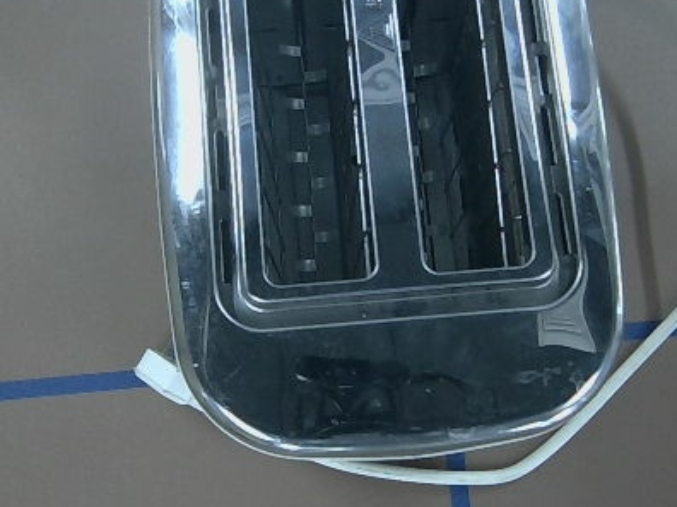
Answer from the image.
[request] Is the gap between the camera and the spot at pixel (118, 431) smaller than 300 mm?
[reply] No.
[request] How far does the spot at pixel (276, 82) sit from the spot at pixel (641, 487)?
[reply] Approx. 288 mm.
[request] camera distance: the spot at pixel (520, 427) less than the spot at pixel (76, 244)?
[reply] Yes.
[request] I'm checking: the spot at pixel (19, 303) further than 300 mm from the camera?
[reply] Yes.
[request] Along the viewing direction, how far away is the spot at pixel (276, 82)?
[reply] Approx. 370 mm.
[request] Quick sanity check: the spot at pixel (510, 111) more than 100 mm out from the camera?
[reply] Yes.
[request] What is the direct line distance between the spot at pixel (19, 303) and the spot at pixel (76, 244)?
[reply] Approx. 44 mm.
